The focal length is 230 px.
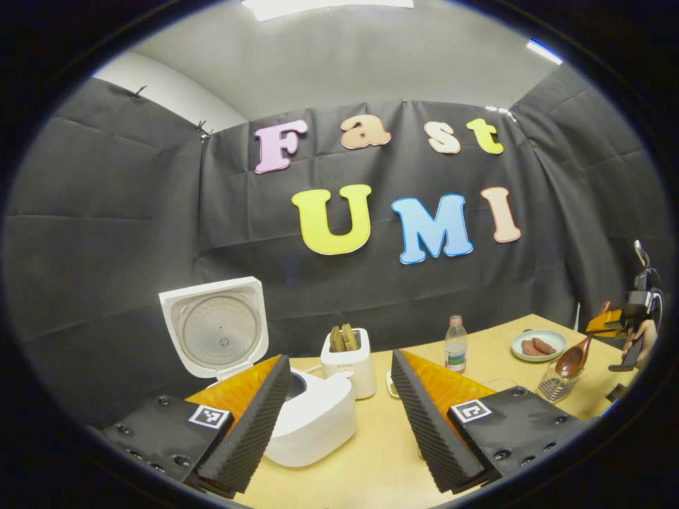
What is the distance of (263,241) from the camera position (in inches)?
39.27

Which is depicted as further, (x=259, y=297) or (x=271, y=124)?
(x=271, y=124)

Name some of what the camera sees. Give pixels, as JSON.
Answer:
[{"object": "open rice cooker", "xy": [312, 417]}]

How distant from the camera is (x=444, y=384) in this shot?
0.303 ft

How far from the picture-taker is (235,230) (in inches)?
40.09

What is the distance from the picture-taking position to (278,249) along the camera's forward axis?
3.242 ft

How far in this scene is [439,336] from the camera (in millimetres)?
908

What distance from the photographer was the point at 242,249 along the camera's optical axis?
39.55 inches

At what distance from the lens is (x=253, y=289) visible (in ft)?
1.70

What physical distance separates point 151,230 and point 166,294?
2.119 feet

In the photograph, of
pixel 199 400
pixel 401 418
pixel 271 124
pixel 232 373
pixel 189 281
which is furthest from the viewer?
pixel 271 124

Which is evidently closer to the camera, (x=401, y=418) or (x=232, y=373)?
(x=401, y=418)

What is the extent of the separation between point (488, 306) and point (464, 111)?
120.2 cm

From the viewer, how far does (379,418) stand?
0.43 meters

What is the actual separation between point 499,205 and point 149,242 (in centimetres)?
160.8

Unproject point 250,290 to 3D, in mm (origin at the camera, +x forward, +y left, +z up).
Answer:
(513, 216, -99)

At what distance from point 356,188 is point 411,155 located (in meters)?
0.33

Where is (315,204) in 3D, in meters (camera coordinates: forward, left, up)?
(0.976, 0.108, 0.252)
